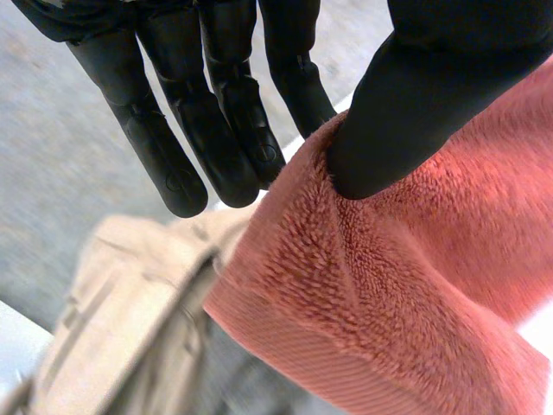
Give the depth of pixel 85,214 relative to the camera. 62 centimeters.
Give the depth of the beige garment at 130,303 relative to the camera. 25 centimeters.
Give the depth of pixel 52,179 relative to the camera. 58 centimeters.
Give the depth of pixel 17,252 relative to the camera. 59 centimeters.
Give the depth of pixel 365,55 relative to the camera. 76 centimeters.
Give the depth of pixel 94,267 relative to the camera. 32 centimeters.
